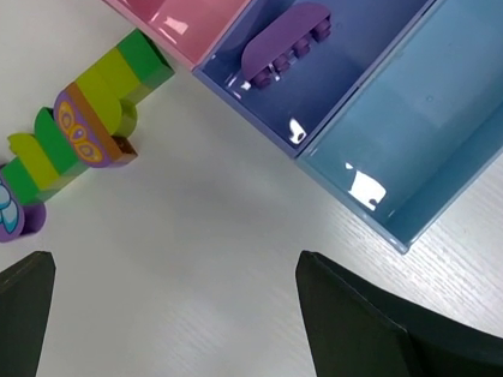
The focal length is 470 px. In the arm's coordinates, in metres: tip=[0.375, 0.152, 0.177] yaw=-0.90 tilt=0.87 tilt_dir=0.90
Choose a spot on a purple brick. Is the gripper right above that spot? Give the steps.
Purple brick: pixel (285, 43)
Going straight down, the gripper lands at: (244, 219)
Error right in the image: about 0.029 m
Error up in the image: about 0.110 m
Image right, in the arm's axes = (cos(yaw), sin(yaw)) = (cos(-0.90), sin(-0.90)) = (0.622, -0.783)
Image up, in the arm's axes = (-sin(yaw), cos(yaw)) = (0.783, 0.622)
Move = error right * image right + error up * image up = 0.029 * (0.622, -0.783) + 0.110 * (0.783, 0.622) = (0.104, 0.046) m
Target = tip + move = (0.375, 0.152) + (0.104, 0.046) = (0.479, 0.198) m
Length of the move = sqrt(0.104^2 + 0.046^2) = 0.114 m
Lined up (within 0.02 m)? 0.114 >= 0.02, so no
